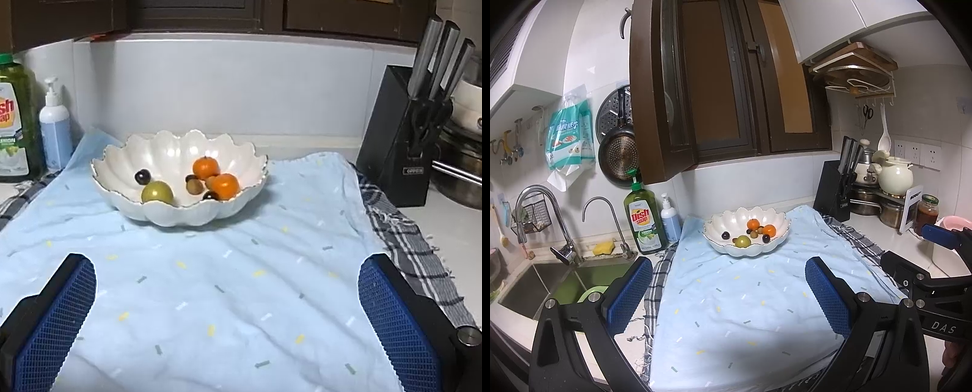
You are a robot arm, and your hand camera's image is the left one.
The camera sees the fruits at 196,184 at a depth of 61.3 centimeters.
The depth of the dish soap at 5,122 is 57.1 centimeters.
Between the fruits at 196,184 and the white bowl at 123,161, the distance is 14.6 centimeters.
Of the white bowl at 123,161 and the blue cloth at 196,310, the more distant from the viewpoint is the white bowl.
